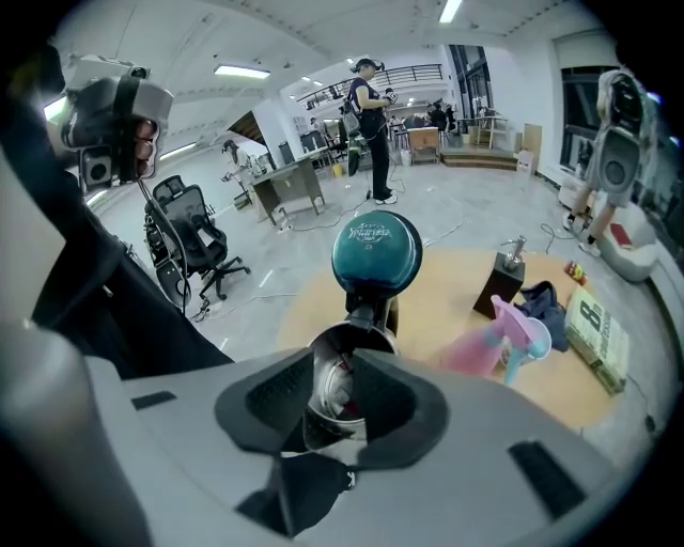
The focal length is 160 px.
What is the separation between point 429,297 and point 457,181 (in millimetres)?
2627

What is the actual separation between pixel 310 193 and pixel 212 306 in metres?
1.810

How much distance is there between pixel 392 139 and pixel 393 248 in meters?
4.315

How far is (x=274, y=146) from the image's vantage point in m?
3.609

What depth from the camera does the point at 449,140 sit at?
274.7 cm

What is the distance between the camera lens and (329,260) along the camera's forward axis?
138.6 centimetres

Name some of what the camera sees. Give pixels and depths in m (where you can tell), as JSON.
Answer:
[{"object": "small black box", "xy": [502, 280]}, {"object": "steel teapot", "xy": [353, 334], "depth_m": 0.157}, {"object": "pink pitcher", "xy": [511, 332]}]

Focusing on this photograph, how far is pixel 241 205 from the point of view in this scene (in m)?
4.704

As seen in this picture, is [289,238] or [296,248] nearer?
[296,248]

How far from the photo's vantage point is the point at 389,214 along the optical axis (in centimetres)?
14.3

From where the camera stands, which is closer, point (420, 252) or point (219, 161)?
point (420, 252)

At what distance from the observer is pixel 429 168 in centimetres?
254.7

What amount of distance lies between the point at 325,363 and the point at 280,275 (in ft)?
4.519

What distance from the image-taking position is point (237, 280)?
1598 millimetres

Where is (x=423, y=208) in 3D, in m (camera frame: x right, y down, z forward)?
(0.954, -0.698, 1.558)

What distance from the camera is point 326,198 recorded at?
103.08 inches

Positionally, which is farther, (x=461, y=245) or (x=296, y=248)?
(x=296, y=248)

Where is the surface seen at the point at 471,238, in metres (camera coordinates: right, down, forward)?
(1.092, -0.277, 1.058)
